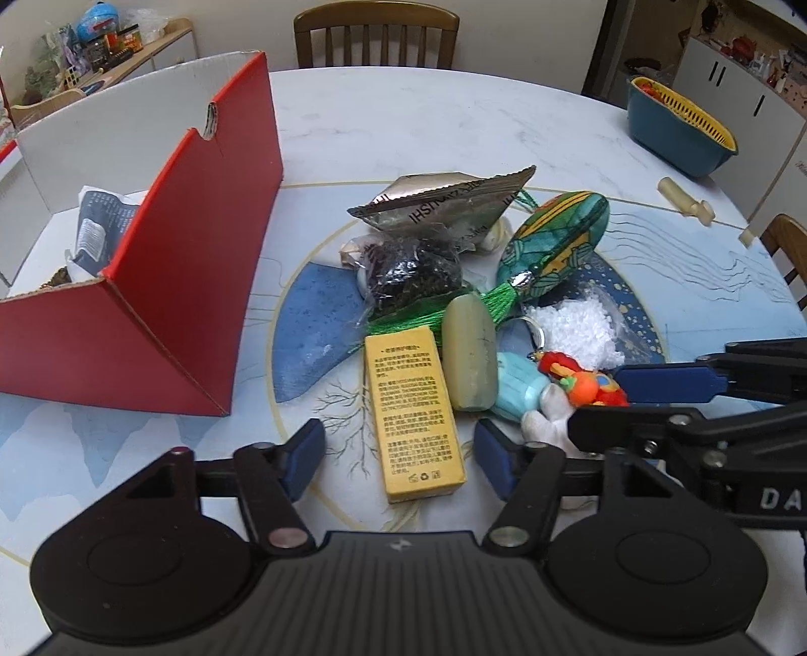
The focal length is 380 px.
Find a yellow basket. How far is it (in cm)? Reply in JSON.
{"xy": [674, 101], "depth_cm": 37.5}
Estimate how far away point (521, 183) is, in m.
0.176
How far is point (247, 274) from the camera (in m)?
0.210
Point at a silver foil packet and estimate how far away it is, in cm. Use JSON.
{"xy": [460, 201], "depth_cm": 18.1}
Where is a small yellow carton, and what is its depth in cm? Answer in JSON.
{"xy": [416, 431], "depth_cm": 14.5}
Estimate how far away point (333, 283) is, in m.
0.221
